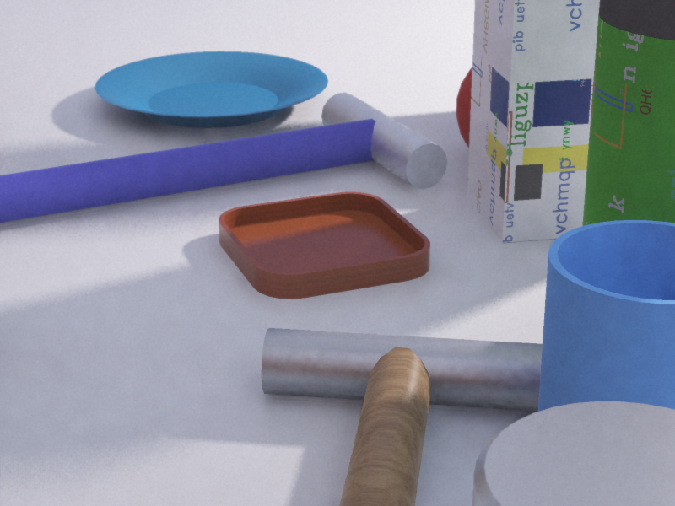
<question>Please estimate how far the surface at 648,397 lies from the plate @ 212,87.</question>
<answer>Roughly 22.0 inches.</answer>
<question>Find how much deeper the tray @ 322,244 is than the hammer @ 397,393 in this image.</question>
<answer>Looks like 7.3 inches.</answer>
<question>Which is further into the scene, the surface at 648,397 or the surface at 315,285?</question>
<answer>The surface at 315,285 is further.</answer>
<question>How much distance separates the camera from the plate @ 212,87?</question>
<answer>Close to 36.9 inches.</answer>
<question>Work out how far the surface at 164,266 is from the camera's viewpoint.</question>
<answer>Its depth is about 26.3 inches.</answer>
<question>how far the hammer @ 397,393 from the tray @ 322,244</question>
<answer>roughly 7.7 inches</answer>
